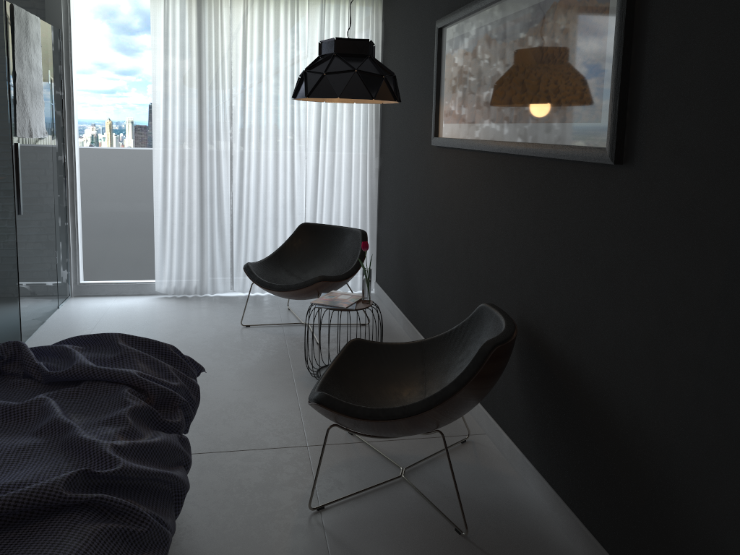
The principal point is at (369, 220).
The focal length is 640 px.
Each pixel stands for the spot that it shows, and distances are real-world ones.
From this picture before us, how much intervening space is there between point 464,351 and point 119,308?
10.4 ft

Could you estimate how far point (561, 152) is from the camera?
2273 mm

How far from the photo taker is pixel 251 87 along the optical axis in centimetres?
515

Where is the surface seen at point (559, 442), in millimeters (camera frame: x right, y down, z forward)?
(700, 819, 2355)

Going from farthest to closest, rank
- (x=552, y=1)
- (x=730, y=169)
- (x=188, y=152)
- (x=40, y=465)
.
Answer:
(x=188, y=152), (x=552, y=1), (x=40, y=465), (x=730, y=169)

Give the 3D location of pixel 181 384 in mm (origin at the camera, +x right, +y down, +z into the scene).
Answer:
(-659, 575, 2233)

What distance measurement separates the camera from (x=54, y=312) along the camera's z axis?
4741mm

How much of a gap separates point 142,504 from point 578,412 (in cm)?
144

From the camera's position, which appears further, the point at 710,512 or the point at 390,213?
the point at 390,213

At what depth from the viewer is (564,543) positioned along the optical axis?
2.25 m

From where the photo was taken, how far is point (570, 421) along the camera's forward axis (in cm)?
228

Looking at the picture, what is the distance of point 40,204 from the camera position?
4.40 metres

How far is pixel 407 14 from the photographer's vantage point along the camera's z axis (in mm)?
4525

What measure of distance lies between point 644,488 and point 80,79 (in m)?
4.80

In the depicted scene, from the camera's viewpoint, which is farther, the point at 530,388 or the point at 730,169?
the point at 530,388

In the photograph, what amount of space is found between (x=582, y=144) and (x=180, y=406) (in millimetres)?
1622

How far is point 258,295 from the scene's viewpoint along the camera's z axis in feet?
17.7

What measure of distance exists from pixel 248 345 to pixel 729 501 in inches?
122

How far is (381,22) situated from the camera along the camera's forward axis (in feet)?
17.6

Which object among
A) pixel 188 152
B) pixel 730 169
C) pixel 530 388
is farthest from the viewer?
pixel 188 152

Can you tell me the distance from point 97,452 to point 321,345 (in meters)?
2.58

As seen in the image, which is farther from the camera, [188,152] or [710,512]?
[188,152]

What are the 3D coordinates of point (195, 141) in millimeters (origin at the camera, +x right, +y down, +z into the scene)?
(-1415, -642, 5174)
